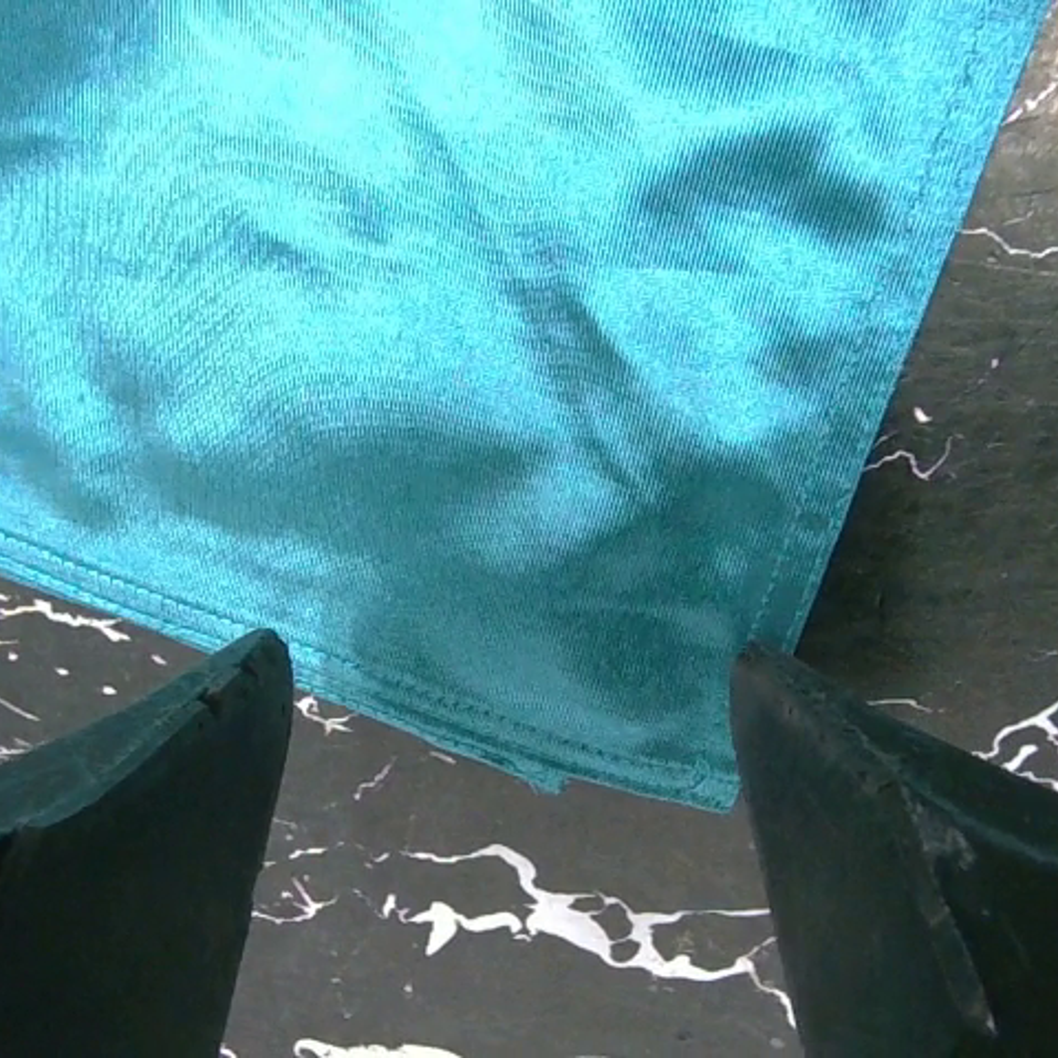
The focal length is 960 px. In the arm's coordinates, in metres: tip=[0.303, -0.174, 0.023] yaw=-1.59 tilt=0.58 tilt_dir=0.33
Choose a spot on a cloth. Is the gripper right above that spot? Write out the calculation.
Cloth: pixel (336, 320)
Where the gripper would land: (520, 626)
Offset right in the picture: about -0.030 m
Offset up in the picture: about 0.049 m
Picture right, in the arm's axes = (cos(yaw), sin(yaw)) = (cos(-1.59), sin(-1.59)) = (-0.019, -1.000)
Picture up, in the arm's axes = (-sin(yaw), cos(yaw)) = (1.000, -0.019)
Move = offset right * picture right + offset up * picture up = -0.030 * (-0.019, -1.000) + 0.049 * (1.000, -0.019) = (0.050, 0.029) m
New position = tip + move = (0.303, -0.174) + (0.050, 0.029) = (0.353, -0.145) m
Length of the move = sqrt(0.050^2 + 0.029^2) = 0.058 m
Lined up (within 0.02 m)? 0.058 >= 0.02, so no
